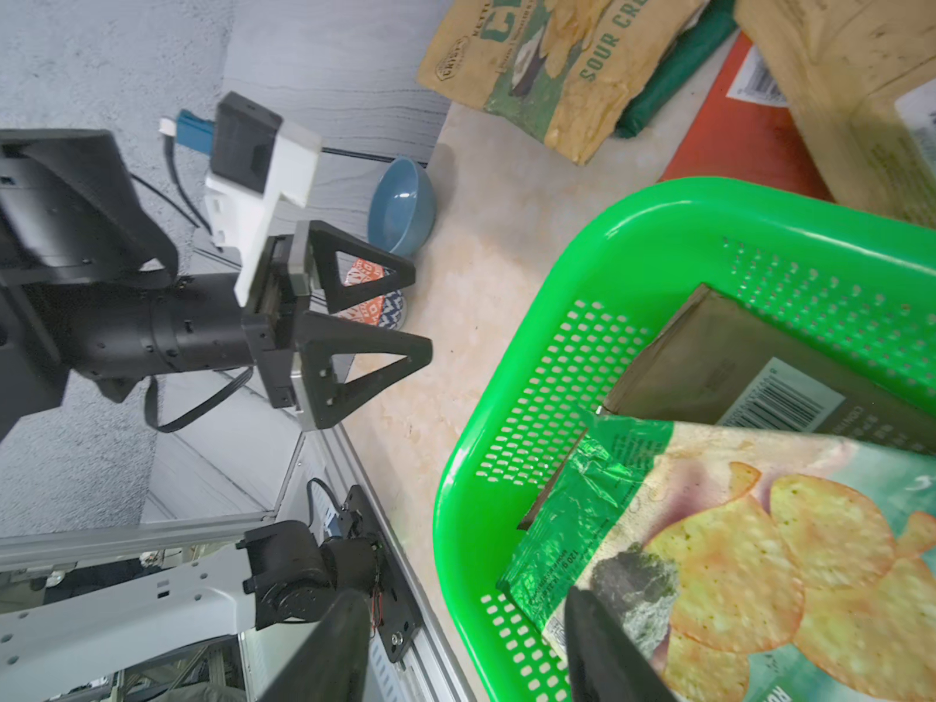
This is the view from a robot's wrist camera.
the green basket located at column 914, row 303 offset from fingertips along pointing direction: 2.7 inches
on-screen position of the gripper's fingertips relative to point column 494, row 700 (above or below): Above
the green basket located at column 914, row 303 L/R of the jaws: Right
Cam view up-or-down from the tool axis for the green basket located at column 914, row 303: Up
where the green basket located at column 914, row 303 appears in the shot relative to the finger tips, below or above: Above
